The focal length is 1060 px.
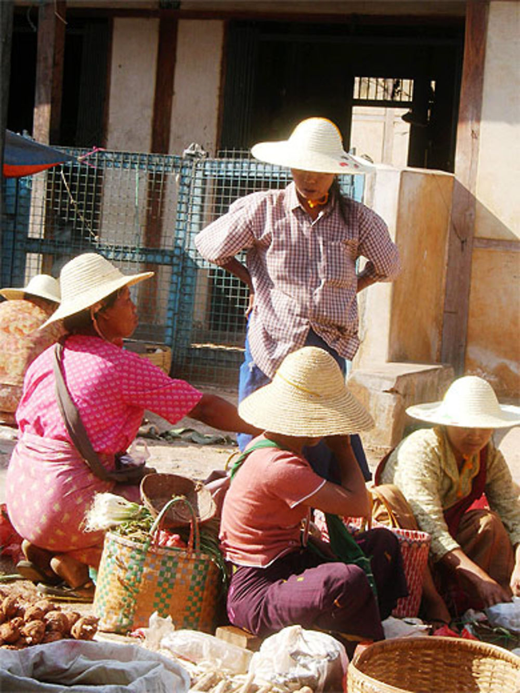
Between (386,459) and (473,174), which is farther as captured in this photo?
(473,174)

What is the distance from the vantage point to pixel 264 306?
4.66 m

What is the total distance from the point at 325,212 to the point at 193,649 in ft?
6.60

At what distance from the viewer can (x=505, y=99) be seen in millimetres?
9188

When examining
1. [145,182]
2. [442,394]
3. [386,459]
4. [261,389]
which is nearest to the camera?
[261,389]

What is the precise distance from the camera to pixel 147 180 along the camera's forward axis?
33.7 feet

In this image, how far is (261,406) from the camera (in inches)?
148

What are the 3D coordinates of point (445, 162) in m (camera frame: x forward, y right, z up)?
(12.73, 2.23, 2.20)

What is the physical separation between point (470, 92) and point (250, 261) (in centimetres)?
519

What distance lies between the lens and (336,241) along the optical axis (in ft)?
15.1

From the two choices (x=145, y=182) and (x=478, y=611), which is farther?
(x=145, y=182)

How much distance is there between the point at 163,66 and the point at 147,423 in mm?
4684

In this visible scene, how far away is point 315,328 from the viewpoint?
459 centimetres

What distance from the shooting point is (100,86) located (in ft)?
37.6

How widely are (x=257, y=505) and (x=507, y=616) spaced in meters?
1.21

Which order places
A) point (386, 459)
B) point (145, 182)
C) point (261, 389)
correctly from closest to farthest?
point (261, 389)
point (386, 459)
point (145, 182)

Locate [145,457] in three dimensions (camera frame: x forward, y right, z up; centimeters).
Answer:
(462, -50, -49)

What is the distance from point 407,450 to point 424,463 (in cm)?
10

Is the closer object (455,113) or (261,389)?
(261,389)

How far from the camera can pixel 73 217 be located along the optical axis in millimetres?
11219

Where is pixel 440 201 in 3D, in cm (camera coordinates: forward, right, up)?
(890, 151, 121)

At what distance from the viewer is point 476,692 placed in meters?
3.39

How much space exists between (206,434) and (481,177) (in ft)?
11.2
